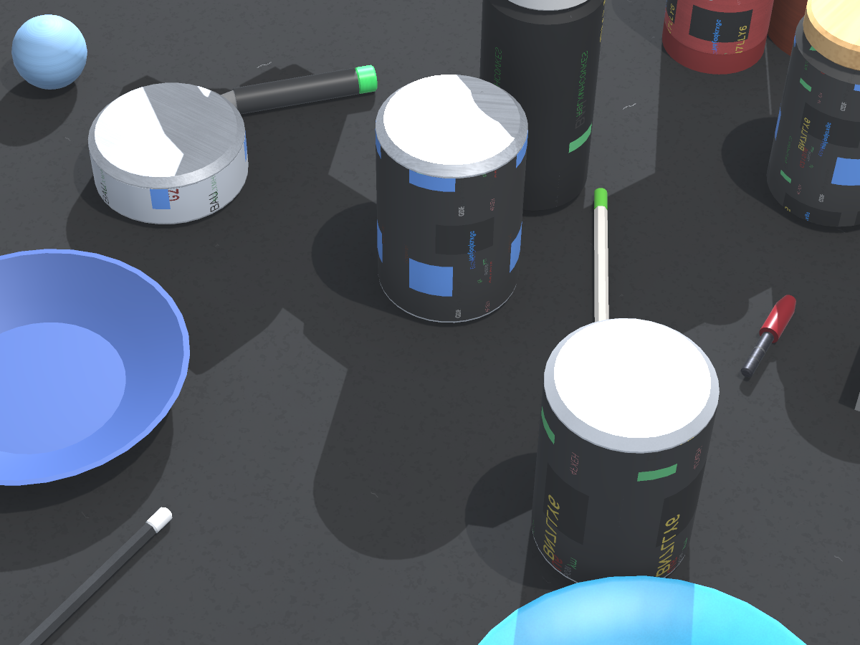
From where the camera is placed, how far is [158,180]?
36.62 inches

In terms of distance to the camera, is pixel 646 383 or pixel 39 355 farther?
pixel 39 355

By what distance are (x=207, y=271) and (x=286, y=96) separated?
0.440 ft

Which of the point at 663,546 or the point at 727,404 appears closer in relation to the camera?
the point at 663,546

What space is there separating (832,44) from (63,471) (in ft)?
1.403

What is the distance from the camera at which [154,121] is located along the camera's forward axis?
3.149 ft

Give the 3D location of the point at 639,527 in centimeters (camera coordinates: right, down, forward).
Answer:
(9.0, 8.8, 75.9)

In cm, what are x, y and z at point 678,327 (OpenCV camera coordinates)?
(12.8, 0.2, 90.9)

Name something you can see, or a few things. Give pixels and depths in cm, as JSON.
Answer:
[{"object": "marker", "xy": [303, 89], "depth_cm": 101.3}]

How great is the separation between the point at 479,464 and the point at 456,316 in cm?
8.9

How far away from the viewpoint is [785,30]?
105.0 centimetres

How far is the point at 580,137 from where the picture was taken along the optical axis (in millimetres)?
932

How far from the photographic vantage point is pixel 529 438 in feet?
2.817

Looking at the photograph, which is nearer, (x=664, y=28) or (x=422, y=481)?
(x=422, y=481)

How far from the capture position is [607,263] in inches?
36.73

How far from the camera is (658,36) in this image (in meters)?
1.069

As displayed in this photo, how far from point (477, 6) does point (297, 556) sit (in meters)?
0.420

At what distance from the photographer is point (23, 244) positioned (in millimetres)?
945
